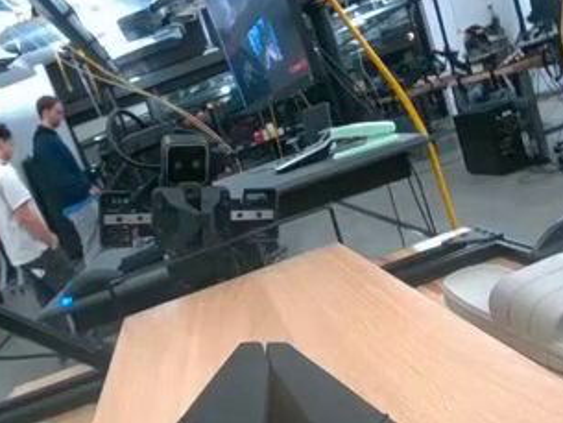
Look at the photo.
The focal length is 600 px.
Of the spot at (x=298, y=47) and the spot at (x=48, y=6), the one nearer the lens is the spot at (x=298, y=47).
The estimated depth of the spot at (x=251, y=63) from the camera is 126.5 centimetres.
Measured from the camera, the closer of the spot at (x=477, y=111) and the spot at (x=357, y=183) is the spot at (x=357, y=183).
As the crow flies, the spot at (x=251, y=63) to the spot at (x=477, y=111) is 403.7 centimetres.
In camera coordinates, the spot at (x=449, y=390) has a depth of 23.2 centimetres.
